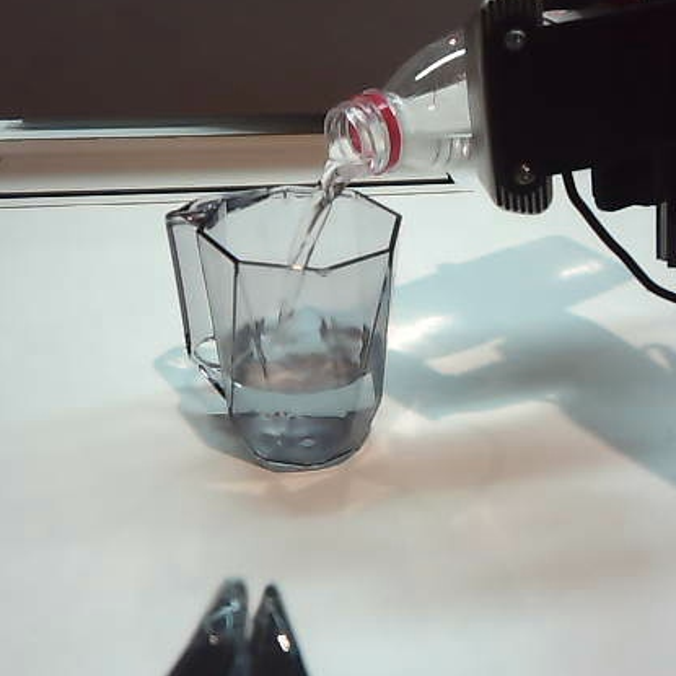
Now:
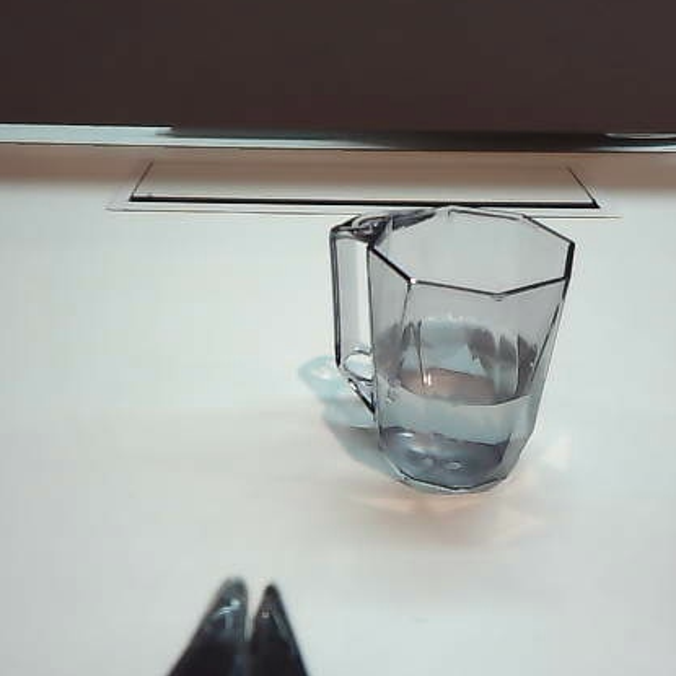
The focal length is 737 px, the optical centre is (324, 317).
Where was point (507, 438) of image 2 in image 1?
[353, 411]
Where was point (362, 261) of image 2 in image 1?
[195, 246]
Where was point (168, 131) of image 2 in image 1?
[16, 124]
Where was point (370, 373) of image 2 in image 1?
[218, 359]
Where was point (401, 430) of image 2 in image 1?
[253, 414]
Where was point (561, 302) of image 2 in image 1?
[389, 273]
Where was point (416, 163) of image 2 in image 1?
[275, 145]
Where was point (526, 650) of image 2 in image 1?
[376, 613]
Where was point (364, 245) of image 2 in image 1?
[194, 229]
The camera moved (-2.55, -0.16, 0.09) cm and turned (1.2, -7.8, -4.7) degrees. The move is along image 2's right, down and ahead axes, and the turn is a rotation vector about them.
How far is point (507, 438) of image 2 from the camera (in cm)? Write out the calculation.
Match in image 1: (353, 411)
Lens distortion: small
Without the rotation = (353, 411) rotated by (-1.2, 7.8, 4.7) degrees = (446, 434)
Parallax in x = 446 − 507 = -61 px
Pixels from centre = 446 − 324 = 122 px
Depth = (focal length × move right − pixels from centre × move ahead) / parallax = (737 × (-2.55) − 122 × 0.09) / (-61) = (-1879.35 − 10.98) / (-61) = -1890.33 / (-61) = 31.0 cm
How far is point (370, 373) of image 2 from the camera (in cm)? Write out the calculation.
Match in image 1: (218, 359)
Lens distortion: small
Without the rotation = (218, 359) rotated by (-1.2, 7.8, 4.7) degrees = (315, 369)
Parallax in x = 315 − 370 = -55 px
Pixels from centre = 315 − 324 = -9 px
Depth = (focal length × move right − pixels from centre × move ahead) / parallax = (737 × (-2.55) − (-9) × 0.09) / (-55) = (-1879.35 − (-0.81)) / (-55) = -1878.54 / (-55) = 34.2 cm
